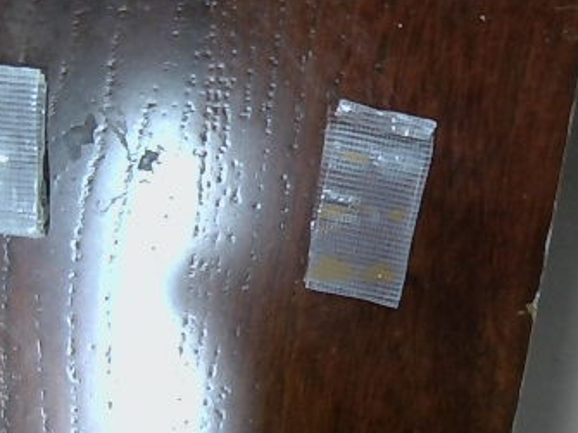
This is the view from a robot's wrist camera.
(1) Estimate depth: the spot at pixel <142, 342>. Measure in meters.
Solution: It's 0.276 meters away.
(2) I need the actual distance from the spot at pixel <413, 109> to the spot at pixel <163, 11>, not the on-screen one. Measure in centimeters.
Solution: I get 8.2 centimeters.
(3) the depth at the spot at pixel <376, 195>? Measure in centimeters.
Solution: Depth: 25.7 centimeters.
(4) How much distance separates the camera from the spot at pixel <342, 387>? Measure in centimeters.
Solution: Roughly 26.9 centimeters from the viewpoint.
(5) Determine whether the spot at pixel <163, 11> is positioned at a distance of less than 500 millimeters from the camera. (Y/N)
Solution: Y
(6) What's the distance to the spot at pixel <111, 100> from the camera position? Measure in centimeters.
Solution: Looks like 26.4 centimeters.
